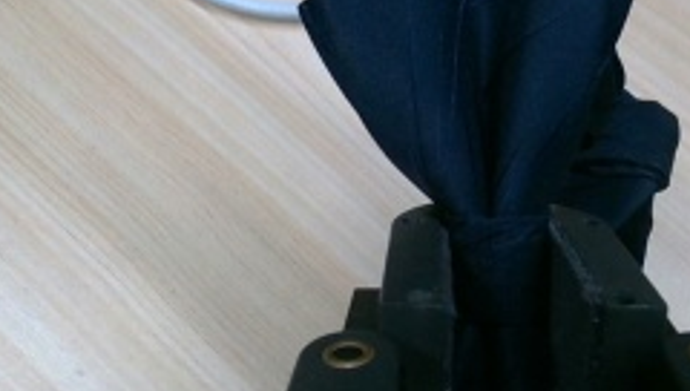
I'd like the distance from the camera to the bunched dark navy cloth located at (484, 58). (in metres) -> 0.093
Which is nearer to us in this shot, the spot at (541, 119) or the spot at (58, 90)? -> spot at (541, 119)
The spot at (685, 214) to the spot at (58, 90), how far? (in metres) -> 0.213
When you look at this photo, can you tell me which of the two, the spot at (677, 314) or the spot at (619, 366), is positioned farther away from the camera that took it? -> spot at (677, 314)
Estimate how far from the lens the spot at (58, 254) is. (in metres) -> 0.203
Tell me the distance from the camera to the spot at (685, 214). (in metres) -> 0.197
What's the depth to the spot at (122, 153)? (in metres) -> 0.213
